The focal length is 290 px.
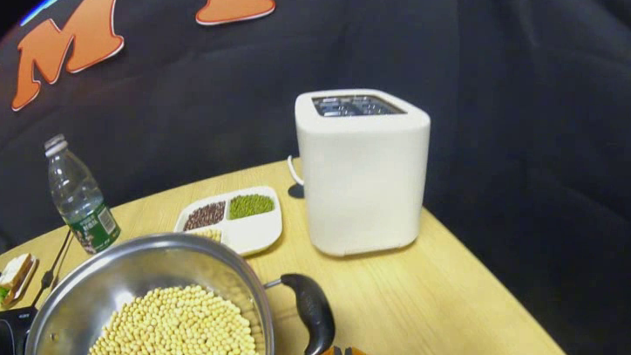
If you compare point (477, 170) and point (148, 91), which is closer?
point (148, 91)

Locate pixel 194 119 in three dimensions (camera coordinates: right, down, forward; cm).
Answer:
(-25.5, -15.1, 54.7)

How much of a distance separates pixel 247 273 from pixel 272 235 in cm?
12.9

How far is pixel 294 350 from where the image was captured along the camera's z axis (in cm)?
18.0

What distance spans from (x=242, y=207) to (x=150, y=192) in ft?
1.130

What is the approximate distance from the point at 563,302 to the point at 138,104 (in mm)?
1069

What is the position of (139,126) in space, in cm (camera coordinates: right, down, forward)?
(-37.4, -14.5, 50.7)

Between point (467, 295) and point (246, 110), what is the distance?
545 millimetres

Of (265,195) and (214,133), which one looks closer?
(265,195)

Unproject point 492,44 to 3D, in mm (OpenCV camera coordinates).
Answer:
(395, -388, 494)

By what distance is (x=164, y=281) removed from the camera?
0.777 ft

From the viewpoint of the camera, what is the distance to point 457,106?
0.634 metres

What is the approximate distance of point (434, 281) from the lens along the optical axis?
0.227 m

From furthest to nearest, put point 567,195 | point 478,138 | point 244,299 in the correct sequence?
point 478,138 → point 567,195 → point 244,299

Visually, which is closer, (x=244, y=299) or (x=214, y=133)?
(x=244, y=299)

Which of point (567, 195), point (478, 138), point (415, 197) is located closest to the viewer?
point (415, 197)

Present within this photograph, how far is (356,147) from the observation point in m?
0.221

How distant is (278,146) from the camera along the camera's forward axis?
2.055 ft

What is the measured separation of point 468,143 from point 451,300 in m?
0.555

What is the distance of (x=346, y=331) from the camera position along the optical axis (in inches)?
7.51

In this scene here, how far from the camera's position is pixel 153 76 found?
475 mm

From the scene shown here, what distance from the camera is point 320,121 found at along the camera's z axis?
225mm

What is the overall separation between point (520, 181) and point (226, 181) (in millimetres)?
626
